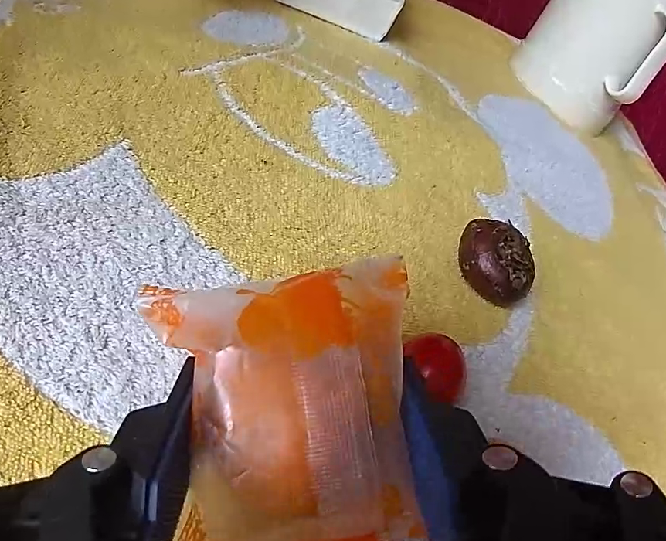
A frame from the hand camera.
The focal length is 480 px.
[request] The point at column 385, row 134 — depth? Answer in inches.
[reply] 10.1
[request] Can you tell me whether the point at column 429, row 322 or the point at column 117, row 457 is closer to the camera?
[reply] point at column 117, row 457
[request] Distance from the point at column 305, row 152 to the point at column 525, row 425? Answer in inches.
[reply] 6.4
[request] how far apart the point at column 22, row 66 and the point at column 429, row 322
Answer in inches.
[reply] 9.0
